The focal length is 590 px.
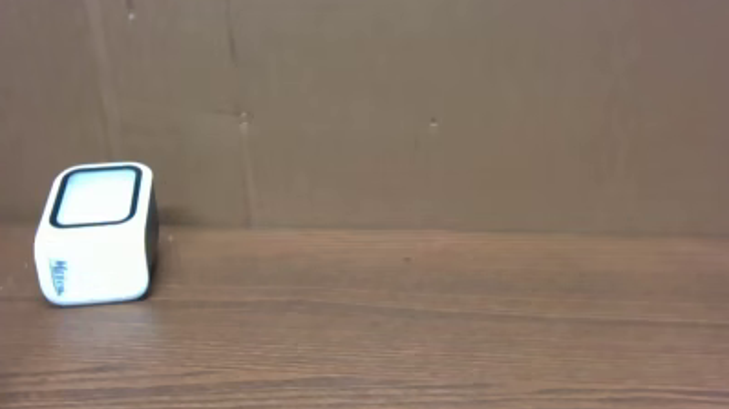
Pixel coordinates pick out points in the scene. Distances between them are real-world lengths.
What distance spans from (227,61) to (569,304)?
392mm

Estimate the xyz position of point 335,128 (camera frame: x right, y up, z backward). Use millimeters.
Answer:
(-30, 76, -608)

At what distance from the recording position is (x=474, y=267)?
21.69 inches

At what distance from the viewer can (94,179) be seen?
0.539 metres

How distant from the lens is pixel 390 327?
0.458 m

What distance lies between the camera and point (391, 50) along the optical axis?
57.7 cm

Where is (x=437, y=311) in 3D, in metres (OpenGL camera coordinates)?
(0.060, -0.088, -0.481)

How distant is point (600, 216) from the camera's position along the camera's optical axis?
619 millimetres

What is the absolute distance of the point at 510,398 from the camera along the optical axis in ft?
1.241

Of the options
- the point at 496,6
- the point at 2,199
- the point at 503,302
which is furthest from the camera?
the point at 2,199

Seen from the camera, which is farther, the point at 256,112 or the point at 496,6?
the point at 256,112

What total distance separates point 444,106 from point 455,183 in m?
0.080

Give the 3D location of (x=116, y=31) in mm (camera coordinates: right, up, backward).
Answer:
(-246, 170, -592)

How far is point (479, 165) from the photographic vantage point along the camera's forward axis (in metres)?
0.610

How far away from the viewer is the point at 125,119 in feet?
2.047

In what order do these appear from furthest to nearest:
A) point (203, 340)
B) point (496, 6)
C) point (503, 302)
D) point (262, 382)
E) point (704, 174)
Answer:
point (704, 174), point (496, 6), point (503, 302), point (203, 340), point (262, 382)

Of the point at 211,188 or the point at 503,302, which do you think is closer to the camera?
the point at 503,302

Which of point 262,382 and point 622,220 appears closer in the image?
point 262,382

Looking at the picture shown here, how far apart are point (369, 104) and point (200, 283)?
239 millimetres

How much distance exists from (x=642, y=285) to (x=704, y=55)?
22.1 cm

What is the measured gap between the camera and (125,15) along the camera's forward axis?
586 millimetres

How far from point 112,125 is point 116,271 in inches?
8.15

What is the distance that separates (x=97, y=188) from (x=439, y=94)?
0.331 m
